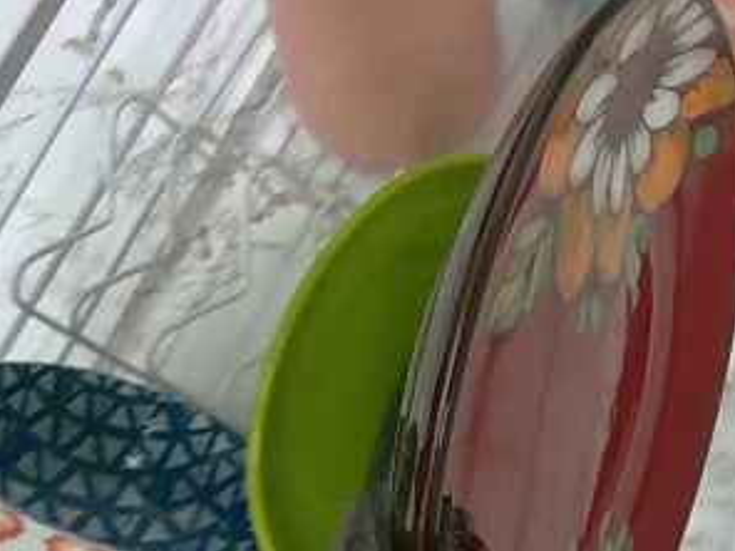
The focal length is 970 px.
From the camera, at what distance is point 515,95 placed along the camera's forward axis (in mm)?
407

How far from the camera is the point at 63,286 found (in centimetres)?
41.2

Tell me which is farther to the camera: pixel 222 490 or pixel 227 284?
pixel 227 284

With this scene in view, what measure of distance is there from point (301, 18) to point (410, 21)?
0.035 metres

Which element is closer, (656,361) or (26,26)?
(656,361)

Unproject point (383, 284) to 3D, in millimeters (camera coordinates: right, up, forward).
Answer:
(5, -3, 272)

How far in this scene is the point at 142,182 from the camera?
1.377 ft

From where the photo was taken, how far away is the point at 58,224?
420 mm

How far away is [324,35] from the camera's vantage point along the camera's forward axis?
310 mm

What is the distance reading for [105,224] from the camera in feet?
1.367

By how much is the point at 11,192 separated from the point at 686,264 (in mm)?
303

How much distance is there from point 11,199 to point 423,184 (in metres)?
0.225

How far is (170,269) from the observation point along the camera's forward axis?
0.408m

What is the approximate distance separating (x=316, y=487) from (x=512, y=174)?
0.522ft

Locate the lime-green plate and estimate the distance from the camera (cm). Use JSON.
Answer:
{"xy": [348, 356], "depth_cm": 26.8}

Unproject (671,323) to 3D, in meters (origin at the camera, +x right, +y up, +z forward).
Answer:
(0.073, -0.012, 0.230)

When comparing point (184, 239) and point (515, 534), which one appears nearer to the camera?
point (515, 534)

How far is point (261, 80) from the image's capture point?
425 millimetres
